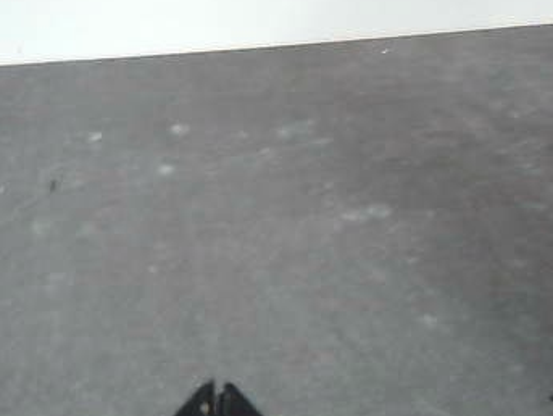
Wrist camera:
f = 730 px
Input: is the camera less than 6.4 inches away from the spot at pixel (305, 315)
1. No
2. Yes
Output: 1. No
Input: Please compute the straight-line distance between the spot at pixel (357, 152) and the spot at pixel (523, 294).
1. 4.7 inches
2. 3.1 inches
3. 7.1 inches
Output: 3. 7.1 inches
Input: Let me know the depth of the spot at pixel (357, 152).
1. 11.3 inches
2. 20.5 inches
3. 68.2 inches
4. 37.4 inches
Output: 2. 20.5 inches
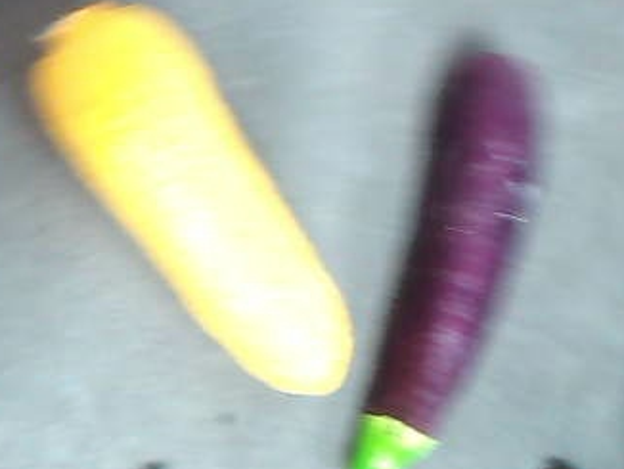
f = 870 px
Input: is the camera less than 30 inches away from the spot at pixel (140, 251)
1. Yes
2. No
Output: 1. Yes
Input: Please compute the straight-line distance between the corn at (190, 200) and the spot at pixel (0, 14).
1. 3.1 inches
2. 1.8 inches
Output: 1. 3.1 inches
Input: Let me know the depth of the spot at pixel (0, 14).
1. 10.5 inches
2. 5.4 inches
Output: 1. 10.5 inches
